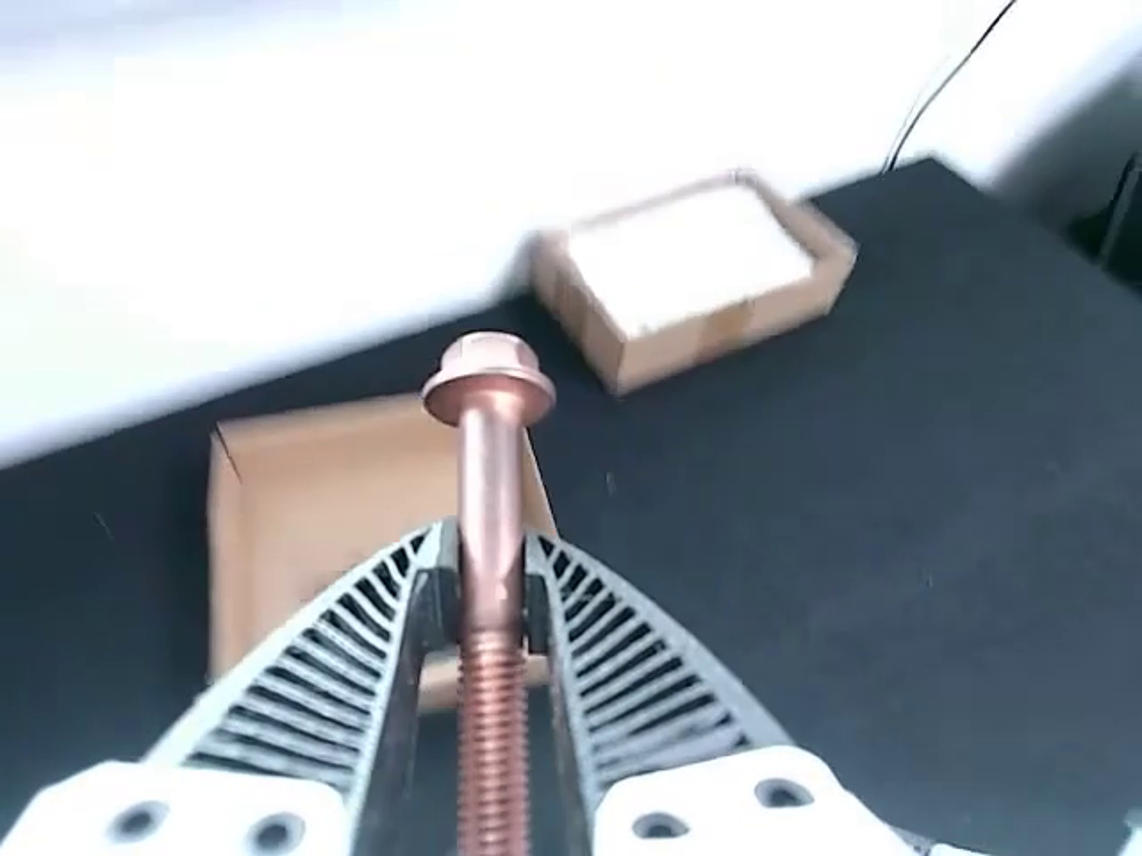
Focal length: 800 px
Question: Tell me the actual length of the box located at (628, 357). In centimetres, please.
Answer: 20.8cm.

Question: For this image, determine the depth of the copper bolt. In centimetres, please.
Answer: 13.7cm.

Question: Please tell me the depth of the box located at (628, 357) as seen from the camera. In centimetres, please.
Answer: 53.4cm.

